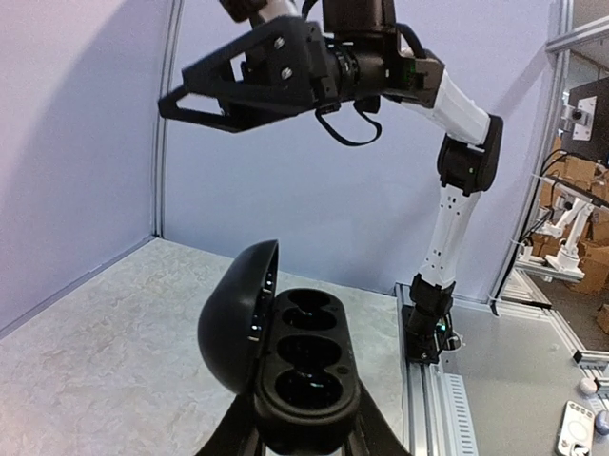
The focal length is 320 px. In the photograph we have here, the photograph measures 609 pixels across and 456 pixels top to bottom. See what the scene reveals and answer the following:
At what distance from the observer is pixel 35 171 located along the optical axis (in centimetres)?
47.6

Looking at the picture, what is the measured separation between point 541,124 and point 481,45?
252 millimetres

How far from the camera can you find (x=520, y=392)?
1.593ft

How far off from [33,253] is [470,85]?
1.043 meters

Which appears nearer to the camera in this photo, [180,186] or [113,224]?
[113,224]

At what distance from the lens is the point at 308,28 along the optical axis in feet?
0.654

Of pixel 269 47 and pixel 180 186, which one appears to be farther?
pixel 180 186

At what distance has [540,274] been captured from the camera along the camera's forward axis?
106.7 cm

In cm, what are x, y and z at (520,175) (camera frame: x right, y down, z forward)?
(56.0, -12.4, 69.4)

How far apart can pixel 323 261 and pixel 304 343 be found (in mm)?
805

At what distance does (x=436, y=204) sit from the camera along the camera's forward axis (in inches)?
30.40

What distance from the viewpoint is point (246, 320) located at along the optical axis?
0.231ft

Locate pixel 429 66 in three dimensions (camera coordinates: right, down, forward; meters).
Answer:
(0.130, -0.159, 0.286)

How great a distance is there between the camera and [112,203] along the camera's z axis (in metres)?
0.739

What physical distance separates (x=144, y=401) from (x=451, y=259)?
57.3 centimetres

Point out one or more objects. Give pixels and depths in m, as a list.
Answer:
- black charging case (304, 375): 0.071 m
- lid (236, 318): 0.071 m

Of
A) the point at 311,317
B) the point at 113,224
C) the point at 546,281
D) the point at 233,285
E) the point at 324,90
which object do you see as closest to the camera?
the point at 233,285

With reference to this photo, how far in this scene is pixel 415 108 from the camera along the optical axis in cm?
35.4
